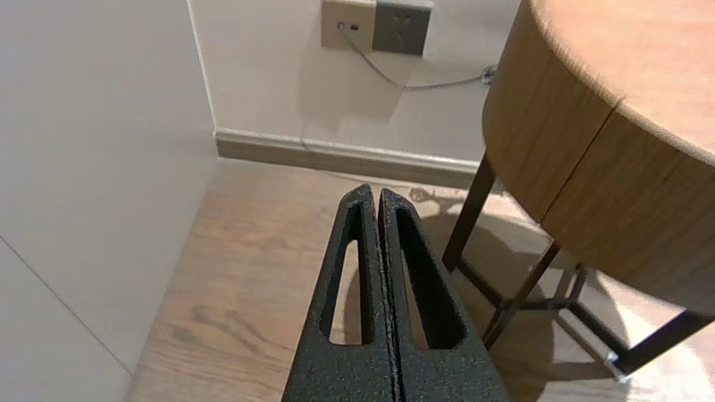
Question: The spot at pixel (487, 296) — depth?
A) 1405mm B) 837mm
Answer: B)

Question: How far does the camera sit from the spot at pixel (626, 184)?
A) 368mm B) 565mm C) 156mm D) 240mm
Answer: A)

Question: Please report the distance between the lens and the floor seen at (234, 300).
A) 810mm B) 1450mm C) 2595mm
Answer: A)

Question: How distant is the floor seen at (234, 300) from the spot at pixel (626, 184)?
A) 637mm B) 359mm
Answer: A)

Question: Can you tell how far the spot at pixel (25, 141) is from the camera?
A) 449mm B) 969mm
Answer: A)

